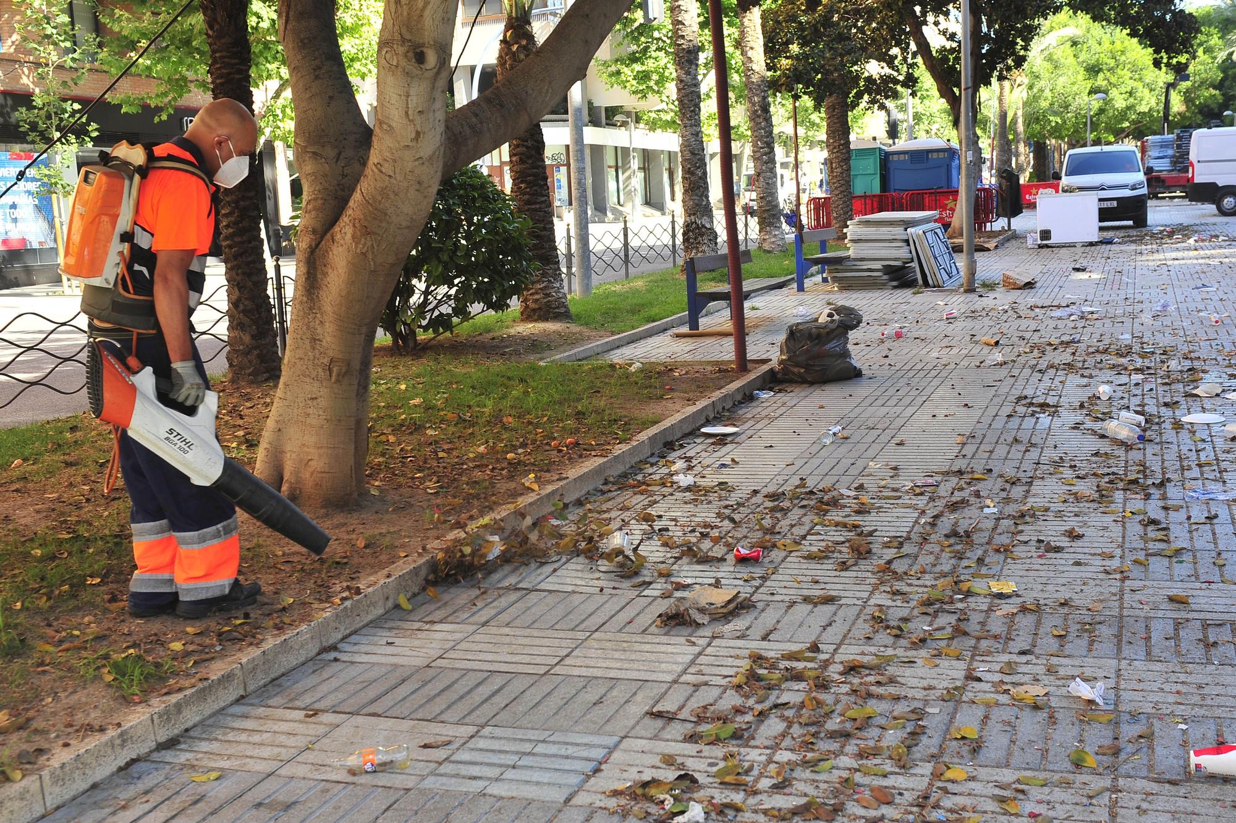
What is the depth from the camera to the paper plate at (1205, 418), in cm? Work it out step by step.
Edges: (1181, 418), (1225, 419)
True size parallel to the image plane ≈ 30.6 cm
Size in pixels = √((1225 − 1181)² + (419 − 418)²) = 44 px
Focal length ≈ 1210 px
Depth = focal length × true size / size in pixels = 1210 × 30.6 / 44 = 841.5 cm
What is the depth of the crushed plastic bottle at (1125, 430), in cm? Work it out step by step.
Edges: (1102, 425), (1144, 439)
True size parallel to the image plane ≈ 29.7 cm
Size in pixels = √((1144 − 1102)² + (439 − 425)²) = 44 px
Depth = focal length × true size / size in pixels = 1210 × 29.7 / 44 = 816.8 cm
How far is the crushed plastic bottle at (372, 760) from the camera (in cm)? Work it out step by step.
Edges: (336, 763), (409, 755)
True size parallel to the image plane ≈ 23.9 cm
Size in pixels = √((409 − 336)² + (763 − 755)²) = 73 px
Depth = focal length × true size / size in pixels = 1210 × 23.9 / 73 = 396.2 cm
